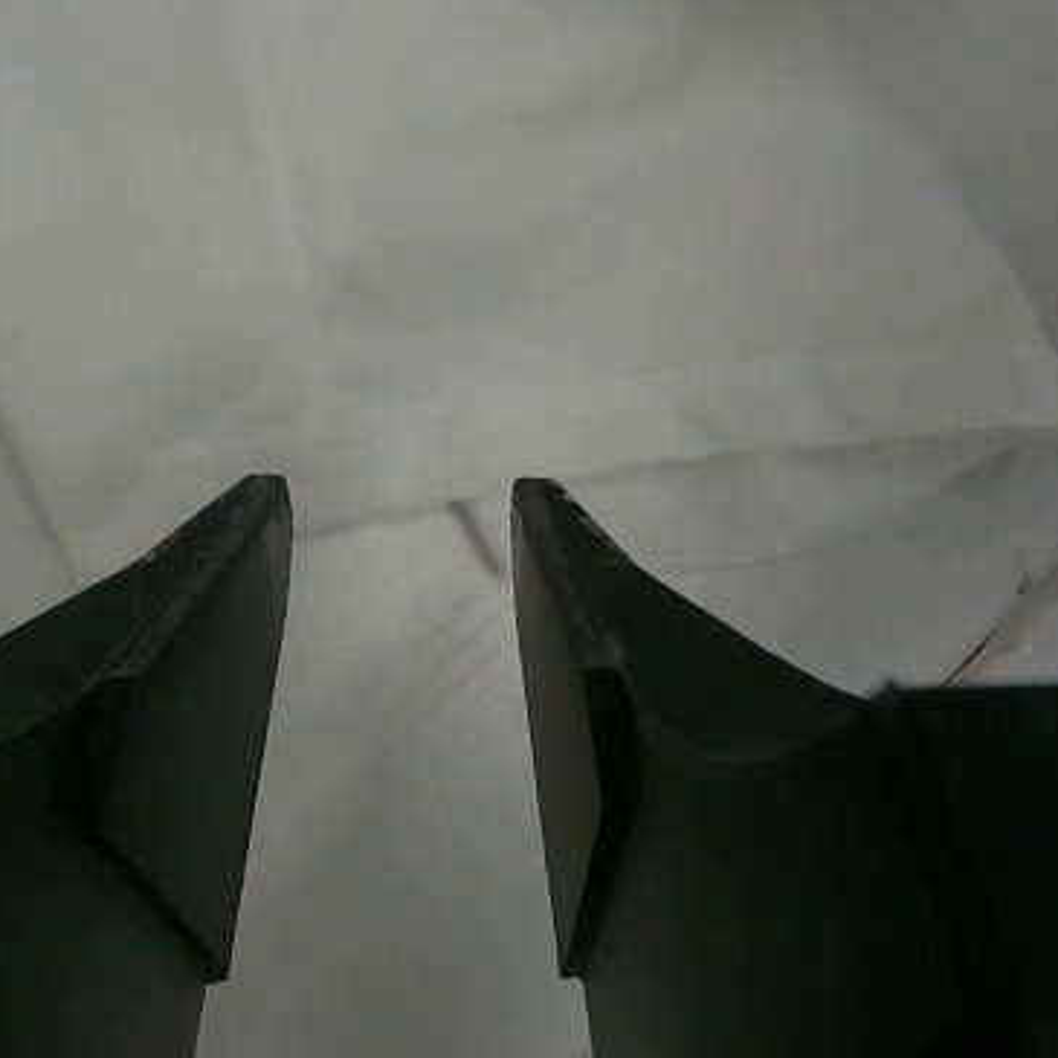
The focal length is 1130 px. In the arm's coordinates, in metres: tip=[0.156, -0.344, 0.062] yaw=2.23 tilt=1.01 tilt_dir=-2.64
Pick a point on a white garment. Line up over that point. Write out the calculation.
White garment: at (352, 114)
Where the gripper would land: (331, 502)
Error right in the image ≈ 0.003 m
Error up in the image ≈ 0.071 m
Image right, in the arm's axes = (cos(yaw), sin(yaw)) = (cos(2.23), sin(2.23)) = (-0.612, 0.790)
Image up, in the arm's axes = (-sin(yaw), cos(yaw)) = (-0.790, -0.612)
Move = error right · image right + error up · image up = 0.003 · (-0.612, 0.790) + 0.071 · (-0.790, -0.612) = (-0.058, -0.041) m
Target = tip + move = (0.156, -0.344) + (-0.058, -0.041) = (0.098, -0.385) m
Distance to move = √((-0.058)² + (-0.041)²) = 0.071 m
Already lined up (within 0.02 m)? 0.071 ≥ 0.02, so no
